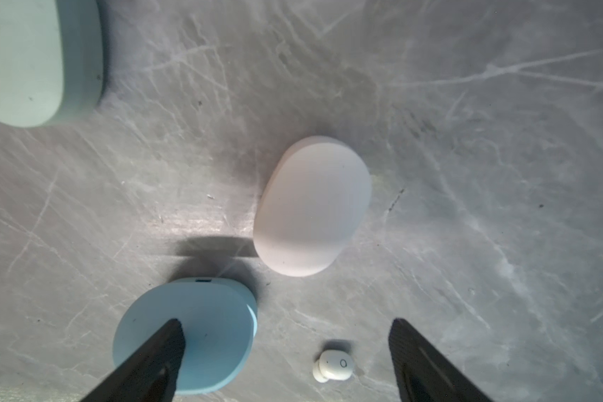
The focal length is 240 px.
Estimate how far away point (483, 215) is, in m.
0.126
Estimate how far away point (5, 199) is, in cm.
12.0
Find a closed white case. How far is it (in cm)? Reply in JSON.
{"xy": [312, 206], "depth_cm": 9.5}
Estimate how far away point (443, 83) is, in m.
0.103
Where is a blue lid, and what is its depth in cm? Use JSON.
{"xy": [212, 320], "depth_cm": 11.2}
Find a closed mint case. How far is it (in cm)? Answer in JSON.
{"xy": [25, 53], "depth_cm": 7.6}
